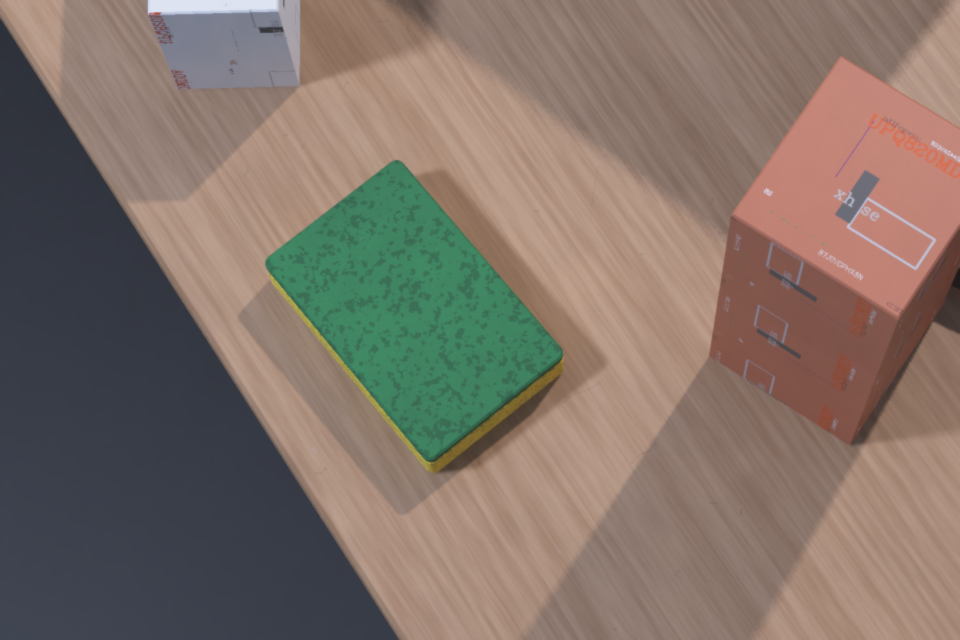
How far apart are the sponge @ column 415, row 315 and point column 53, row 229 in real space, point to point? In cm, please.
100

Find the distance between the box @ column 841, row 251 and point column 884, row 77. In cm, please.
24

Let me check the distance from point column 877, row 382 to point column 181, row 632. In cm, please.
103

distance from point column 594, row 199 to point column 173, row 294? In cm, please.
94

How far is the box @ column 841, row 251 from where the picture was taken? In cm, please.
97

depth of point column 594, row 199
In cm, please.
118

